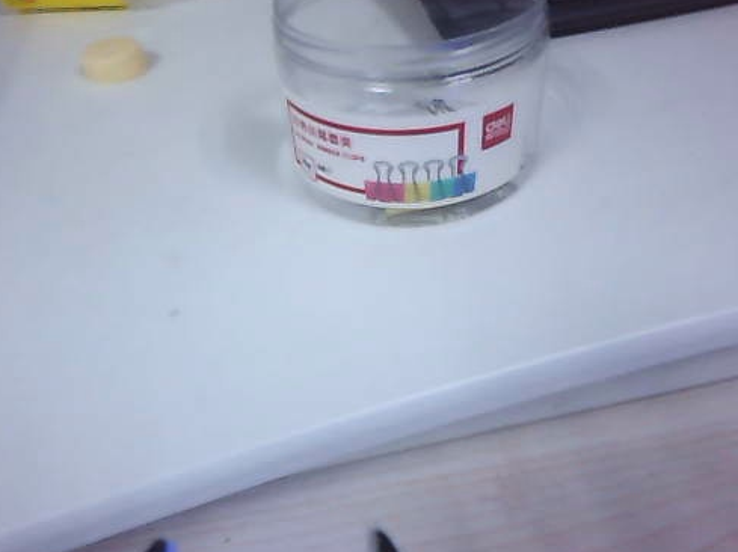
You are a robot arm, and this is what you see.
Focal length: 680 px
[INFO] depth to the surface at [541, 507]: 233 millimetres
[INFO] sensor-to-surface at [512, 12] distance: 260 millimetres
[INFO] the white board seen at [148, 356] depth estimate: 217 millimetres
